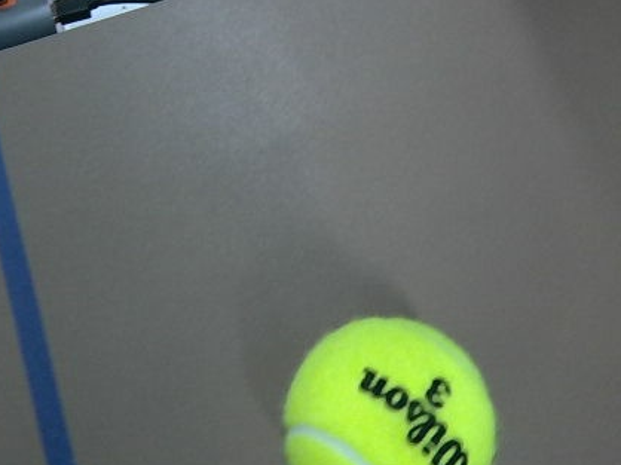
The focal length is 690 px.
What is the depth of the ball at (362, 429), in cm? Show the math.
Actual size ≈ 6.6 cm
Edge pixels: (285, 429), (495, 429)
Size in pixels = 495 - 285 = 210 px
Distance from the camera = focal length × actual size / size in pixels = 690 × 6.6 / 210 = 21.7 cm
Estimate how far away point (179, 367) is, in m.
0.256
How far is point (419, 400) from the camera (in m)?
0.204
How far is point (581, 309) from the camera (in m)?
0.271
